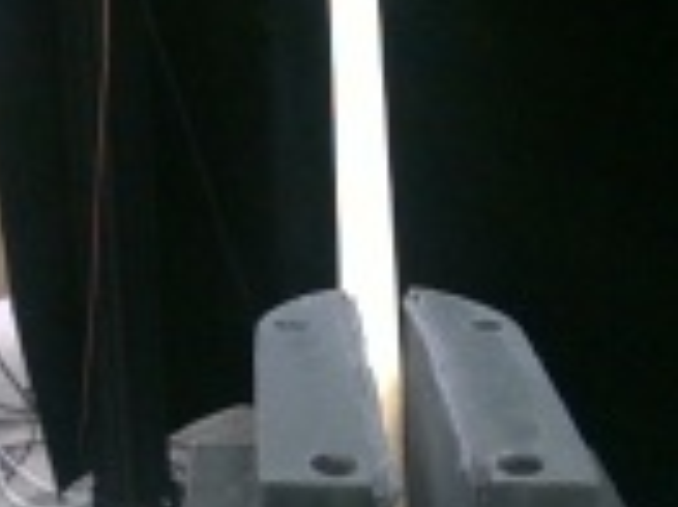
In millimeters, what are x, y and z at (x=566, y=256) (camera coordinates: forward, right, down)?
(1201, 237, 5)

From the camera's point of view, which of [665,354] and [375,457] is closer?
[375,457]

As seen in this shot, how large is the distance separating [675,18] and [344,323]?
1023 millimetres

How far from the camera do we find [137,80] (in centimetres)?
135.5

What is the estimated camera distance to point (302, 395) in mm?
89

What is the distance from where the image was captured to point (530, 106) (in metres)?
1.18

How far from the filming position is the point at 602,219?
3.814 feet

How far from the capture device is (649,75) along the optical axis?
3.571 feet

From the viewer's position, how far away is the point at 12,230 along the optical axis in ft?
4.54

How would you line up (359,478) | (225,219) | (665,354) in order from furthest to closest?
(225,219)
(665,354)
(359,478)

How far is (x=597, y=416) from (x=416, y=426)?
1.17 m

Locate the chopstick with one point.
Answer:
(354, 95)

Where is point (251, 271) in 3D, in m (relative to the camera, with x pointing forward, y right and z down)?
(1.482, -0.118, 0.025)

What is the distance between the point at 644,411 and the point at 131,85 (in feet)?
2.28

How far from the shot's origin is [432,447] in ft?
0.30

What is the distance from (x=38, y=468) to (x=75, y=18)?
85.0 centimetres

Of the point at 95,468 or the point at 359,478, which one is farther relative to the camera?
the point at 95,468

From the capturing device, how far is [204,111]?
1421mm
